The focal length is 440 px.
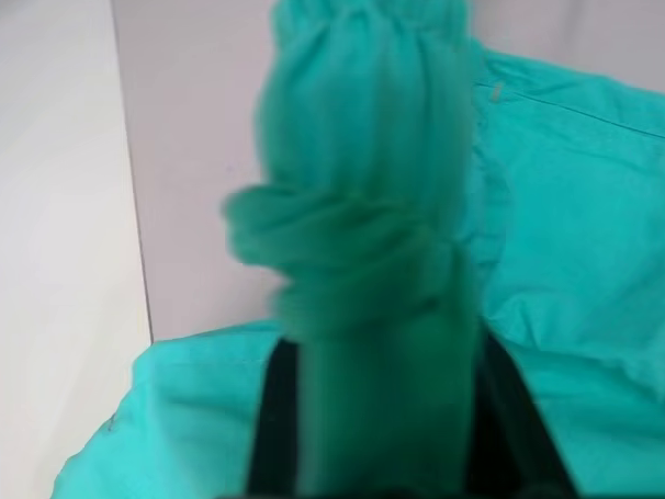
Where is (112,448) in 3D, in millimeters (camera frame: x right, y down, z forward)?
(-94, 85, 182)

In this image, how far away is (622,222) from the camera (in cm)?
18.9

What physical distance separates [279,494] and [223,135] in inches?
10.61

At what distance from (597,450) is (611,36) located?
0.205m

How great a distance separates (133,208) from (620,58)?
0.306 m

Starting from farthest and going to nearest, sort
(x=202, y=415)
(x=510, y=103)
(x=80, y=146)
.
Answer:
(x=80, y=146)
(x=510, y=103)
(x=202, y=415)

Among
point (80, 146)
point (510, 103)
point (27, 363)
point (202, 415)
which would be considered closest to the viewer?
point (202, 415)

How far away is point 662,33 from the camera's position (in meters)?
0.217

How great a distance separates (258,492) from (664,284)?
0.618 feet

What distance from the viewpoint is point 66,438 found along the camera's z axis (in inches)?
9.82

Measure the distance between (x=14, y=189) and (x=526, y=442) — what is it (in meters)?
0.432

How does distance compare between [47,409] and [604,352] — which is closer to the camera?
[604,352]

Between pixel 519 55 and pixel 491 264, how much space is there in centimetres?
12.7

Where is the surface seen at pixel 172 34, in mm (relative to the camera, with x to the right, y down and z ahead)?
(-140, -189, 373)

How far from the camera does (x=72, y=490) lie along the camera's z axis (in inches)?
7.13

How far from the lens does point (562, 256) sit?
19.1 centimetres

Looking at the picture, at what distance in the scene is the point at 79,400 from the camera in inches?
10.07

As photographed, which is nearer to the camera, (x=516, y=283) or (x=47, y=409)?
(x=516, y=283)

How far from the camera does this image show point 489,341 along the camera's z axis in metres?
0.077

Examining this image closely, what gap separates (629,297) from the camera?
178mm

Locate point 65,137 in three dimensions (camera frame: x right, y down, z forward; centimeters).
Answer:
(-23.1, -9.7, 36.7)

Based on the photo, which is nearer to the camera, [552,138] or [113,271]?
[552,138]

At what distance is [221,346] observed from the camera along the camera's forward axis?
188 millimetres
